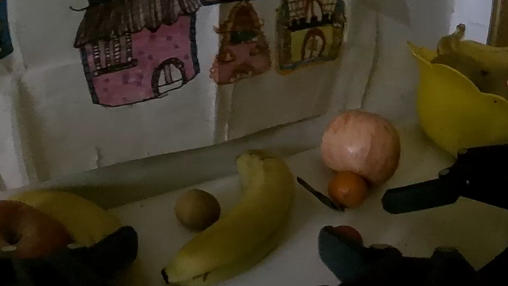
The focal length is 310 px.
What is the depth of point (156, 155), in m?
0.211
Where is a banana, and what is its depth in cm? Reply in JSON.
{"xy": [246, 234], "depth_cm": 16.8}
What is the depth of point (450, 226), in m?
0.198
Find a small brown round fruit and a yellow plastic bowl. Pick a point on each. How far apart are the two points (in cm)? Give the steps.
Small brown round fruit: pixel (196, 209), depth ≈ 19.2 cm
Yellow plastic bowl: pixel (460, 117), depth ≈ 23.5 cm
Gap across the image ≈ 26.2 cm
Depth gap = 23.5 − 19.2 = 4.3 cm
Distance = √(gap across the image² + depth gap²) = √(26.2² + 4.3²) = 26.6 cm
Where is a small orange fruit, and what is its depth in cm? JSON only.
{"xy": [347, 188], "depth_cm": 21.1}
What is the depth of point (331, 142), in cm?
22.8
